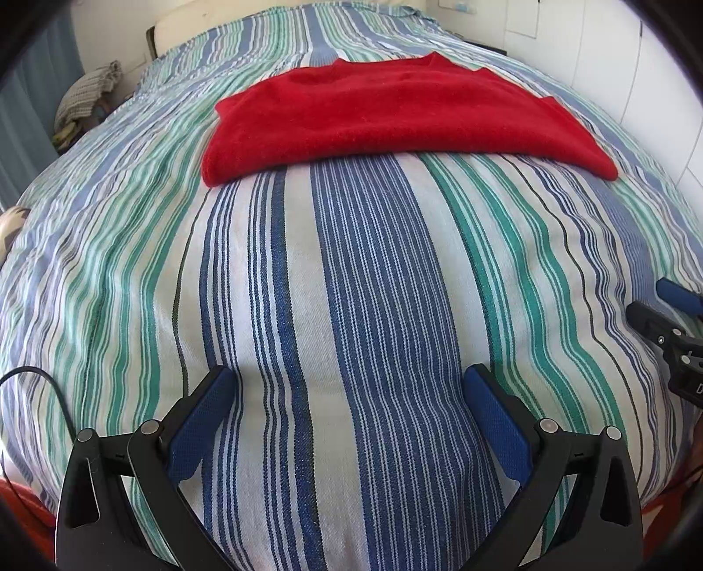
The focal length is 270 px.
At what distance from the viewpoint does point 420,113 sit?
0.511 ft

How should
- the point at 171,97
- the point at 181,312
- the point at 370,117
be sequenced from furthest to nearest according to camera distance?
the point at 171,97 > the point at 370,117 > the point at 181,312

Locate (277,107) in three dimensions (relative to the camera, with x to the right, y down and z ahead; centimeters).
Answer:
(-5.4, -14.4, 17.1)

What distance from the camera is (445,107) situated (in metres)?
0.162

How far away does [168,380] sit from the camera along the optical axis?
0.089 metres

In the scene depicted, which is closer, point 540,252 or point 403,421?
point 403,421

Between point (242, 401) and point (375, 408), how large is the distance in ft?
0.166

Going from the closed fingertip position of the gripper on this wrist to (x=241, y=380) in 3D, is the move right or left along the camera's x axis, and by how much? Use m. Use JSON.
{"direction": "left", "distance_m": 0.042}

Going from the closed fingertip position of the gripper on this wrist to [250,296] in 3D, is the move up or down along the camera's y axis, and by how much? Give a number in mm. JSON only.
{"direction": "up", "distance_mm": 33}

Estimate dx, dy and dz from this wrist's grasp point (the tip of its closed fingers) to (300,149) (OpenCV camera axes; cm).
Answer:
(-2.7, -11.9, 1.4)

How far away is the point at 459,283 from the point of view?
0.341ft

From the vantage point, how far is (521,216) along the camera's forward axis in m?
0.117

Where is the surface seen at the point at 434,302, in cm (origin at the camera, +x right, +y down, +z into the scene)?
(3.4, 0.4, 10.1)

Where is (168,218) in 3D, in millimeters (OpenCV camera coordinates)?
(-115, -47, 142)

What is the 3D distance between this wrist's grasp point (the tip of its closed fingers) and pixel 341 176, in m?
0.098

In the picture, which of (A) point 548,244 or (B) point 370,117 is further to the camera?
(B) point 370,117

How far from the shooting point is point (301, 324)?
9.9 cm

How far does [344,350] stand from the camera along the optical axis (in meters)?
0.096

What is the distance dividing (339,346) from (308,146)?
11.9cm

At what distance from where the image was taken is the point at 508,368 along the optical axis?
0.305 ft

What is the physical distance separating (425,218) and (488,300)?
0.047m

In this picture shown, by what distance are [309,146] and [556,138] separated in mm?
201

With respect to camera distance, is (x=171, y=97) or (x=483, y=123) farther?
(x=171, y=97)

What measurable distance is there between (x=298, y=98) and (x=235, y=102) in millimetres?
80

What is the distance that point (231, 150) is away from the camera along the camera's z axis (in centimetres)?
14.2

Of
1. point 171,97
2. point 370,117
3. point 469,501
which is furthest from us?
point 171,97

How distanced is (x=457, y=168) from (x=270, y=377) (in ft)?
0.483
